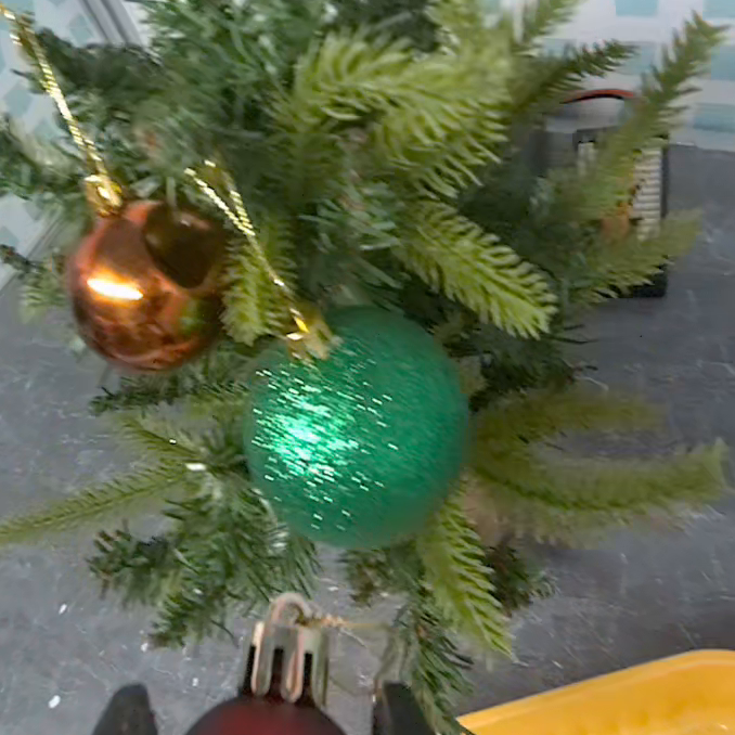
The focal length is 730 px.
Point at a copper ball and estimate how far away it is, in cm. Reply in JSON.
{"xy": [145, 261], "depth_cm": 18.7}
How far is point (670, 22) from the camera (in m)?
0.550
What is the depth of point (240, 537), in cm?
25.6
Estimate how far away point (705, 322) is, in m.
0.480
